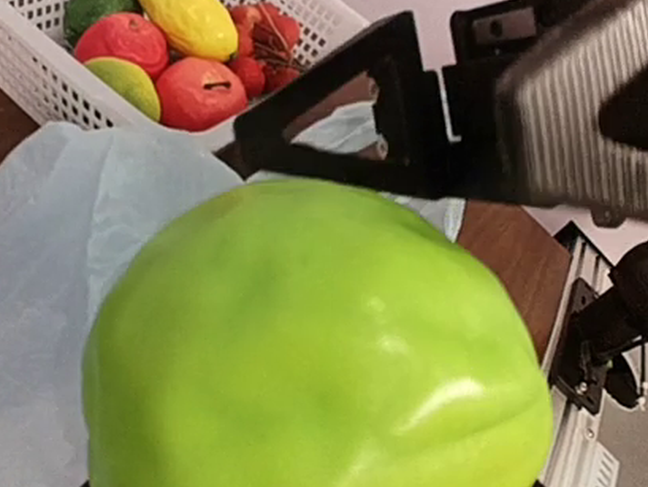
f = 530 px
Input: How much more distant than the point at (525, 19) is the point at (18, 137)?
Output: 19.2 cm
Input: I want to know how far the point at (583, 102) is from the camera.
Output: 6.4 cm
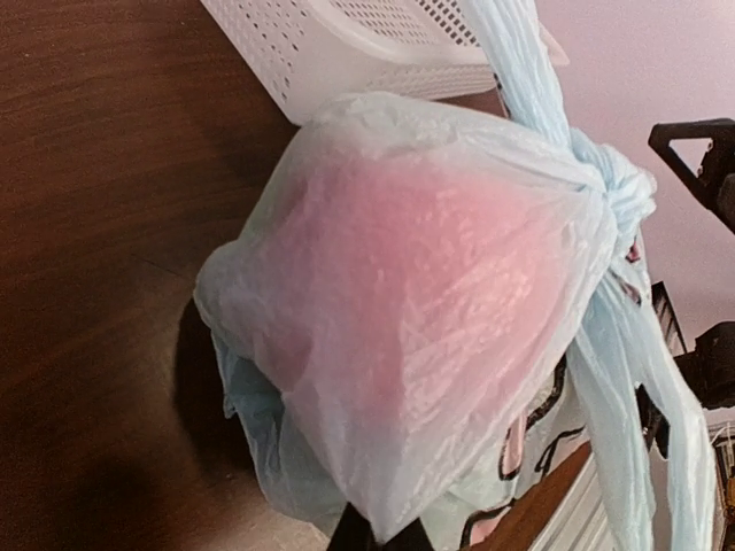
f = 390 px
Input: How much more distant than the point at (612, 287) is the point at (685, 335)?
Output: 40.3 cm
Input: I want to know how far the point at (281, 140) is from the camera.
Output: 23.0 cm
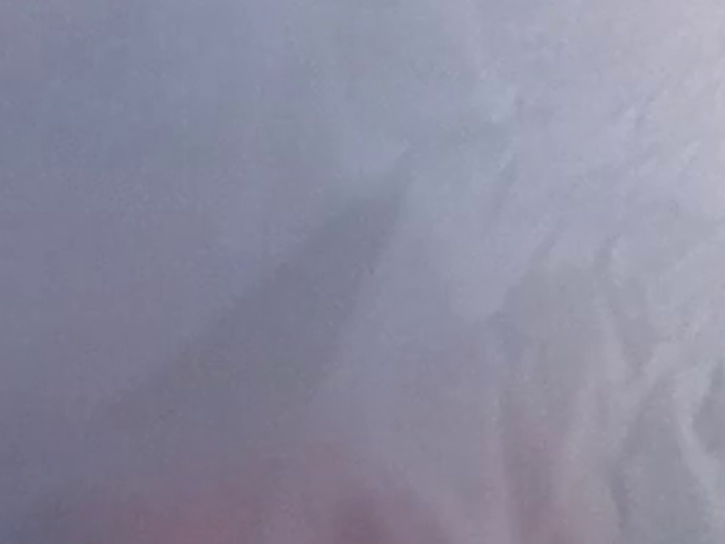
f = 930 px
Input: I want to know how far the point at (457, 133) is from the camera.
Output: 18.6 cm
